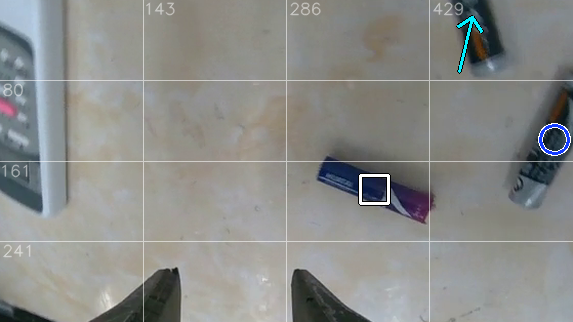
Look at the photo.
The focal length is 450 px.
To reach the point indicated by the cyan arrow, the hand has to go right.
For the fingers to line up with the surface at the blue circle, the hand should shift 9.6cm right.
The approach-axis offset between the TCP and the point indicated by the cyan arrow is 4.3cm.
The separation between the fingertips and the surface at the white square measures 6.2cm.
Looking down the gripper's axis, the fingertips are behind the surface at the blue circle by 2.1cm.
